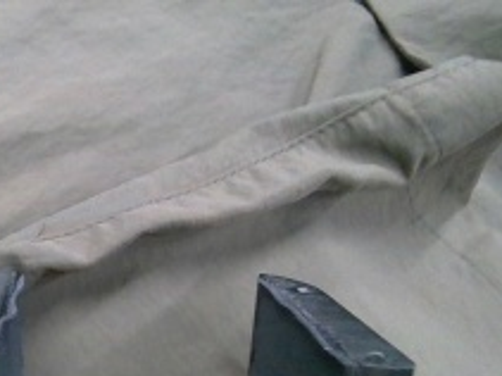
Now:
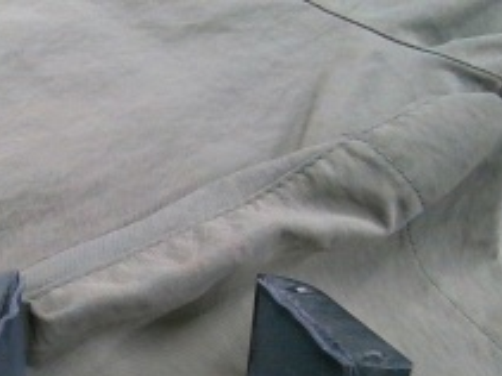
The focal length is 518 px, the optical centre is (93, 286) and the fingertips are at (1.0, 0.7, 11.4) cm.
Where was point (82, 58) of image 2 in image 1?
[110, 15]
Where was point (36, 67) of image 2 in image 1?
[70, 22]
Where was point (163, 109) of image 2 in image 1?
[185, 62]
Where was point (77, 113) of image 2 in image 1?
[108, 62]
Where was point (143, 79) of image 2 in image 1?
[167, 36]
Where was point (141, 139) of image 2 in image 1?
[166, 86]
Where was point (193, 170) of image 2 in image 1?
[215, 113]
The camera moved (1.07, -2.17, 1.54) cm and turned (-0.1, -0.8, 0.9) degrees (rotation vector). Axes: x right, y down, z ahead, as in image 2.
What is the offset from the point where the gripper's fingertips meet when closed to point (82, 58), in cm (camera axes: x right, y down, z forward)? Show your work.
Same point in image 1: (110, 15)
Lens distortion: small
Without the rotation = (110, 15) rotated by (0.1, 0.8, -0.9) degrees = (113, 13)
Disparity in y = 13 − 58 = -45 px
Pixels from centre = 13 − 286 = -273 px
Depth = (focal length × move down − pixels from centre × move ahead) ÷ disparity = (518 × (-2.17) − (-273) × 1.54) ÷ (-45) = (-1124.06 − (-420.42)) ÷ (-45) = -703.64 ÷ (-45) = 15.6 cm
Right of the camera = (x − centre x) × depth ÷ focal length = (82 − 93) × 15.6 ÷ 518 = -0.3 cm
Down from the camera = (y − centre y) × depth ÷ focal length = (58 − 286) × 15.6 ÷ 518 = -6.9 cm
Offset = (right, down, depth) − fingertips = (-0.3, -6.9, 15.6) − (1.0, 0.7, 11.4) = (-1.3, -7.6, 4.2) cm
Between the fingers? no
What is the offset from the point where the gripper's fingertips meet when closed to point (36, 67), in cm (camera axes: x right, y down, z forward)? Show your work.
Same point in image 1: (70, 22)
Lens distortion: small
Without the rotation = (70, 22) rotated by (0.1, 0.8, -0.9) degrees = (73, 21)
Disparity in y = 21 − 67 = -46 px
Pixels from centre = 21 − 286 = -265 px
Depth = (focal length × move down − pixels from centre × move ahead) ÷ disparity = (518 × (-2.17) − (-265) × 1.54) ÷ (-46) = (-1124.06 − (-408.1)) ÷ (-46) = -715.96 ÷ (-46) = 15.6 cm
Right of the camera = (x − centre x) × depth ÷ focal length = (36 − 93) × 15.6 ÷ 518 = -1.7 cm
Down from the camera = (y − centre y) × depth ÷ focal length = (67 − 286) × 15.6 ÷ 518 = -6.6 cm
Offset = (right, down, depth) − fingertips = (-1.7, -6.6, 15.6) − (1.0, 0.7, 11.4) = (-2.7, -7.3, 4.2) cm
Between the fingers? no
